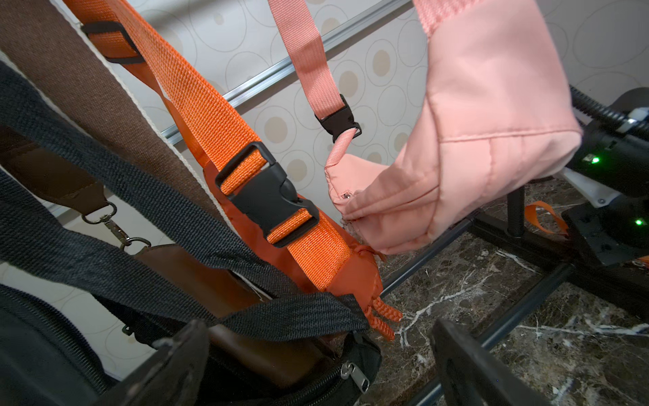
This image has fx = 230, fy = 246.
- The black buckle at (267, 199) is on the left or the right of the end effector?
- Left.
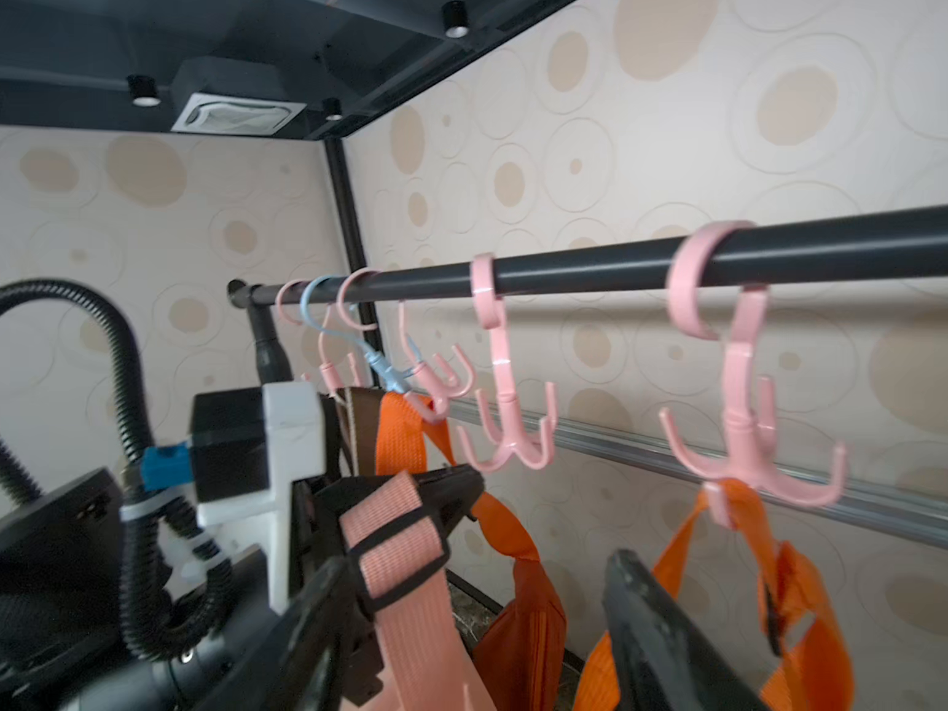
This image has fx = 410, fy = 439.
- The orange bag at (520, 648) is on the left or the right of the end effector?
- Right.
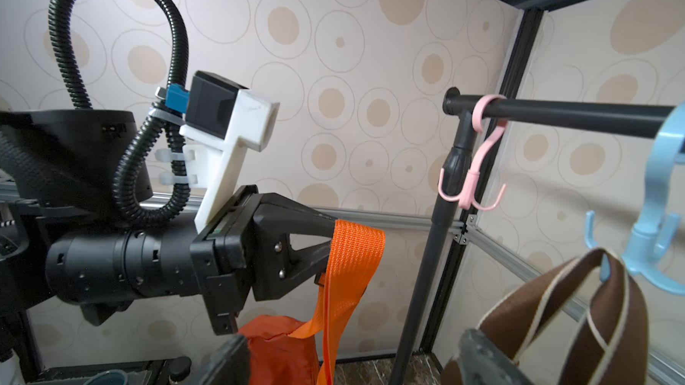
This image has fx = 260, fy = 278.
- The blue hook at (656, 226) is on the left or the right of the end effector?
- Right.
